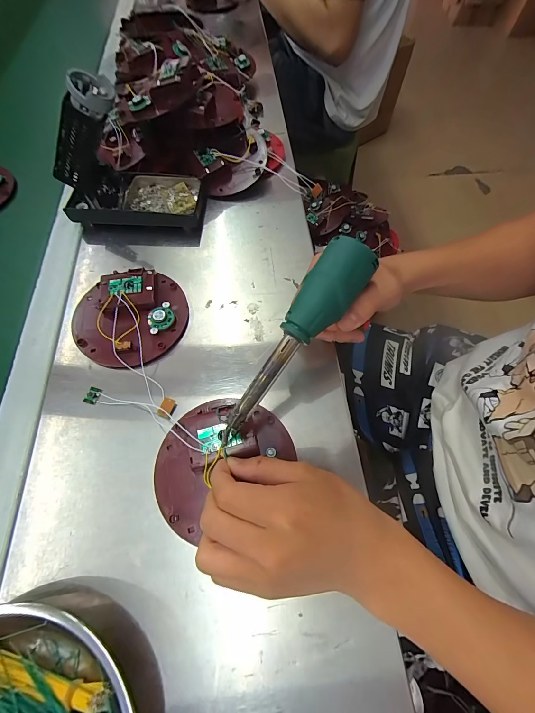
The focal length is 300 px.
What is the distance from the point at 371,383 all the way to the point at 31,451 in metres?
0.434

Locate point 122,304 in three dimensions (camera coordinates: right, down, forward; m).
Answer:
(-0.155, -0.056, 0.318)

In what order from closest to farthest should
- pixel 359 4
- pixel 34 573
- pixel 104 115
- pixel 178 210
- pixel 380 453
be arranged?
pixel 34 573
pixel 104 115
pixel 178 210
pixel 380 453
pixel 359 4

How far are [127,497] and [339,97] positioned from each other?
3.339 ft

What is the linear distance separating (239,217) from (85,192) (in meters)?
0.200

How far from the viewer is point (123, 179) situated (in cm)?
39.8

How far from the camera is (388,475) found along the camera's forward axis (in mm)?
537

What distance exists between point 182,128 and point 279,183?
0.473ft

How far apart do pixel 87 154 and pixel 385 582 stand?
49.7 cm

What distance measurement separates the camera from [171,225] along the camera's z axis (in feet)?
1.258

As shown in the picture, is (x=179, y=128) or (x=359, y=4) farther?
(x=359, y=4)

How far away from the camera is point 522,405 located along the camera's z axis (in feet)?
0.908

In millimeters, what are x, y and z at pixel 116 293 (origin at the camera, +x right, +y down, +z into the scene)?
(-162, -68, 321)

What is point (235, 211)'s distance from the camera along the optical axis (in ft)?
1.342

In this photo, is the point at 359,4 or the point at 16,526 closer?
the point at 16,526

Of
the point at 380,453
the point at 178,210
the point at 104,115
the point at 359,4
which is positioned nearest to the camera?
the point at 104,115

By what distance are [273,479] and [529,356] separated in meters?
0.271

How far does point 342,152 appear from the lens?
3.308ft

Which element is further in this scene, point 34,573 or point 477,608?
point 34,573

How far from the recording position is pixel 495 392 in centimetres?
31.7

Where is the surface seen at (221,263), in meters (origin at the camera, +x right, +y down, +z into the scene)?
(-0.057, -0.116, 0.369)

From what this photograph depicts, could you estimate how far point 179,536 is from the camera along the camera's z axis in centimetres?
24.0

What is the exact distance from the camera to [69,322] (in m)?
0.332
